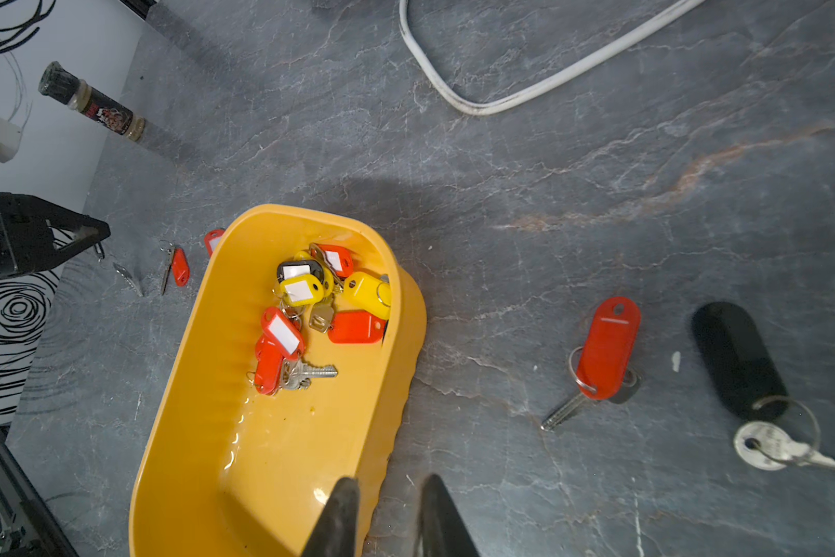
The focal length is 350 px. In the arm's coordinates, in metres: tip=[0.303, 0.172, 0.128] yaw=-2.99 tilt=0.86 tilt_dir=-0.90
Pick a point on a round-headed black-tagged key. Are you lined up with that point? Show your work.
Round-headed black-tagged key: pixel (743, 372)
Going straight down, the gripper lands at: (496, 432)
Offset right in the picture ~ 0.107 m
Offset up in the picture ~ 0.030 m
Picture right, in the arm's axes = (cos(yaw), sin(yaw)) = (cos(-2.99), sin(-2.99)) = (-0.989, -0.151)
Picture up, in the arm's axes = (-sin(yaw), cos(yaw)) = (0.151, -0.989)
Move = offset right * picture right + offset up * picture up = 0.107 * (-0.989, -0.151) + 0.030 * (0.151, -0.989) = (-0.101, -0.046) m
New position = tip + move = (0.303, 0.172) + (-0.101, -0.046) = (0.202, 0.126) m
Distance to move = sqrt((-0.101)**2 + (-0.046)**2) = 0.111 m
Lined up (within 0.02 m)? 0.111 >= 0.02, so no
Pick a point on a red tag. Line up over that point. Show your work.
Red tag: pixel (608, 348)
Going straight down, the gripper lands at: (496, 432)
Offset right in the picture ~ 0.059 m
Offset up in the picture ~ 0.041 m
Picture right, in the arm's axes = (cos(yaw), sin(yaw)) = (cos(-2.99), sin(-2.99)) = (-0.989, -0.151)
Picture up, in the arm's axes = (-sin(yaw), cos(yaw)) = (0.151, -0.989)
Move = offset right * picture right + offset up * picture up = 0.059 * (-0.989, -0.151) + 0.041 * (0.151, -0.989) = (-0.052, -0.049) m
New position = tip + move = (0.303, 0.172) + (-0.052, -0.049) = (0.251, 0.123) m
Distance to move = sqrt((-0.052)**2 + (-0.049)**2) = 0.071 m
Already lined up (within 0.02 m)? 0.071 >= 0.02, so no
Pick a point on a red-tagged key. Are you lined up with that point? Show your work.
Red-tagged key: pixel (282, 333)
Going straight down, the gripper lands at: (496, 432)
Offset right in the picture ~ -0.158 m
Offset up in the picture ~ 0.059 m
Picture right, in the arm's axes = (cos(yaw), sin(yaw)) = (cos(-2.99), sin(-2.99)) = (-0.989, -0.151)
Picture up, in the arm's axes = (-sin(yaw), cos(yaw)) = (0.151, -0.989)
Move = offset right * picture right + offset up * picture up = -0.158 * (-0.989, -0.151) + 0.059 * (0.151, -0.989) = (0.165, -0.034) m
New position = tip + move = (0.303, 0.172) + (0.165, -0.034) = (0.468, 0.138) m
Distance to move = sqrt(0.165**2 + (-0.034)**2) = 0.168 m
Lined up (within 0.02 m)? 0.168 >= 0.02, so no
